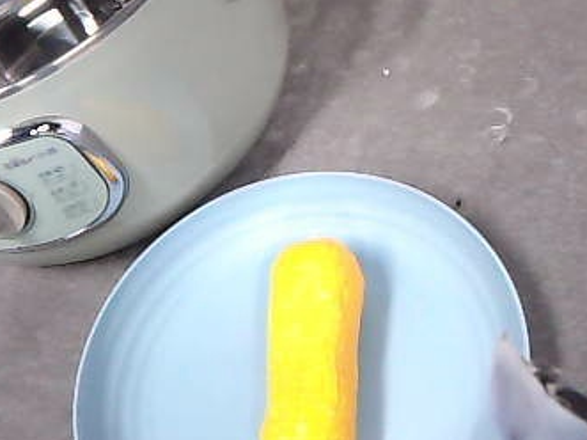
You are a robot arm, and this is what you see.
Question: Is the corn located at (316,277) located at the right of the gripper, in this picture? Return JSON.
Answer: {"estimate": true}

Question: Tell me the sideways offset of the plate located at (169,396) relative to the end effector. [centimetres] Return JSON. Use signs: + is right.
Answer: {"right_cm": -2.4}

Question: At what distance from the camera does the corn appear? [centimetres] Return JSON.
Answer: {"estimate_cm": 33.9}

